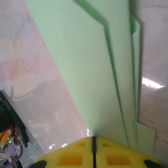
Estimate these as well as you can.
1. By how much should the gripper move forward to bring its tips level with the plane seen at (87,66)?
about 6 mm
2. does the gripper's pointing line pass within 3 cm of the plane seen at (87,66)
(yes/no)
no
